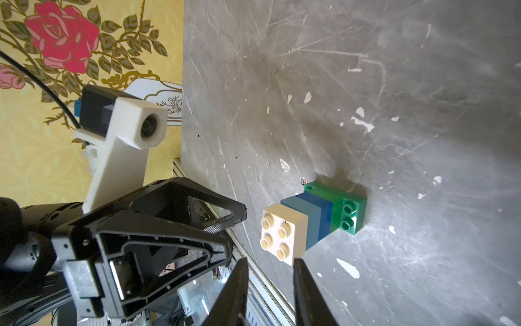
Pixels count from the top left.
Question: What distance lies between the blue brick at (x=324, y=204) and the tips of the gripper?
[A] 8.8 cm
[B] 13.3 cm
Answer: [A] 8.8 cm

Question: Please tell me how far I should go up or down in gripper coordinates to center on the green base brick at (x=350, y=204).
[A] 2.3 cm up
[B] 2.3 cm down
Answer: [B] 2.3 cm down

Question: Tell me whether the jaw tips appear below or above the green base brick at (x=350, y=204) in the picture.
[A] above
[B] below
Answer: [B] below

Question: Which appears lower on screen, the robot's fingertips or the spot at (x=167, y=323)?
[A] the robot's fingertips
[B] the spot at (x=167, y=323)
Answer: [B] the spot at (x=167, y=323)

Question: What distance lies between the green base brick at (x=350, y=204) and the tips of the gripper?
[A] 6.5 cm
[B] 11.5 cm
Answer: [B] 11.5 cm

